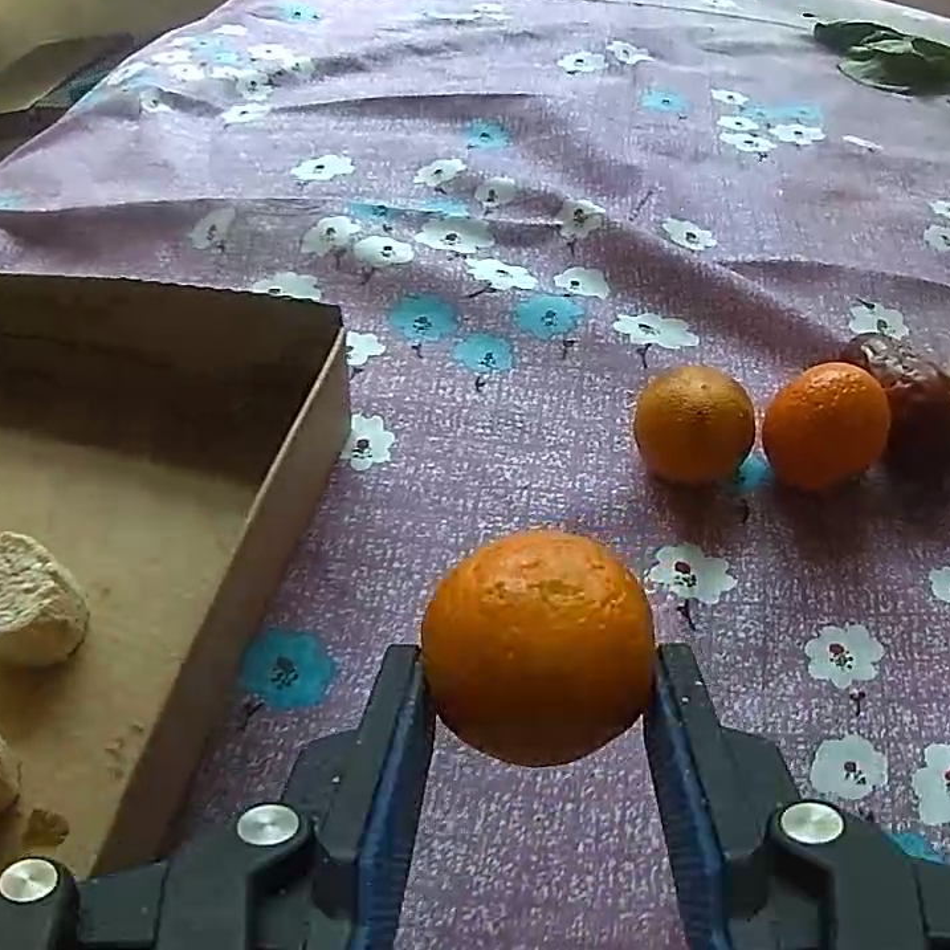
**Relative to the large orange near column 538, row 647, does the dark red date belong to the foreground or the background of the shot?**
the background

**Scanning the photo from top to bottom, which of the large orange near column 538, row 647 or the dark red date would you reach last?**
the large orange

**Were the dark red date and the large orange near column 538, row 647 swapped, would the camera then see the dark red date to the right or left of the large orange near column 538, row 647?**
left

**If the robot clears objects from right to left in the image, which does it pick first, the large orange near column 538, row 647 or the dark red date?**
the dark red date

**Rebuilding this photo as paper cutout layers, should the large orange near column 538, row 647 be placed behind the dark red date?**
no

